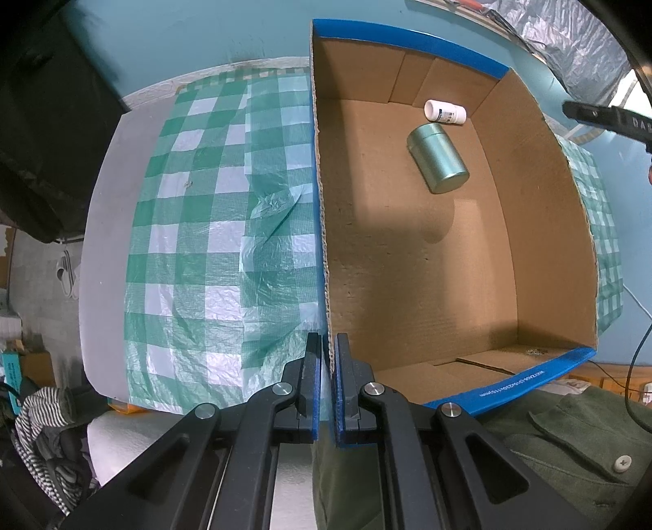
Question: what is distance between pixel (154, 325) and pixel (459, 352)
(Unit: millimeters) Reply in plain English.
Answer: Somewhere around 297 mm.

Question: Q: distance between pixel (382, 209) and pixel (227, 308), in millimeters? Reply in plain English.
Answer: ~166 mm

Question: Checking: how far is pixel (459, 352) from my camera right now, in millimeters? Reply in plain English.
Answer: The depth is 209 mm.

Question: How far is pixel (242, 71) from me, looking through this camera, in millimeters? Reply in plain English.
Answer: 247 mm.

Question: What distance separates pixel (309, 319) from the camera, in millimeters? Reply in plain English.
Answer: Depth: 207 mm.

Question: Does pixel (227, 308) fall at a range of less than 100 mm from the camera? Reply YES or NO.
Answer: NO

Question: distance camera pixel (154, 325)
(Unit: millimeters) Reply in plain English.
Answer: Roughly 198 mm.

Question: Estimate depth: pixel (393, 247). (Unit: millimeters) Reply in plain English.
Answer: Depth: 220 mm.

